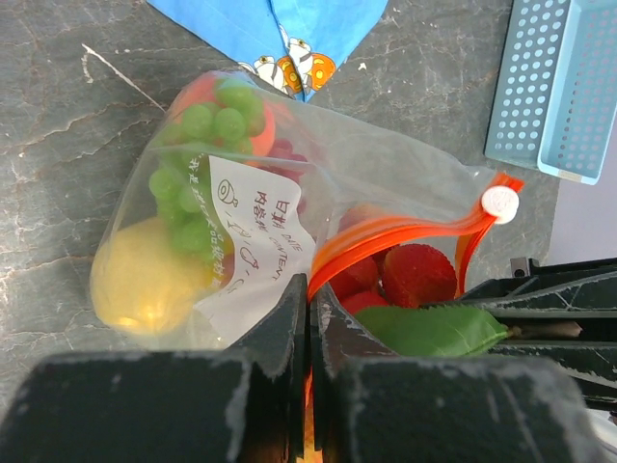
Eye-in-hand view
- Compared with the point at (267,300), is the point at (456,74) farther from the camera? Yes or no?
- Yes.
- Compared with the point at (592,116), is the point at (384,92) farther from the camera? Yes or no?
- No.
- Compared with the point at (240,52), is the point at (423,63) farther from the camera? Yes or no?
- Yes.
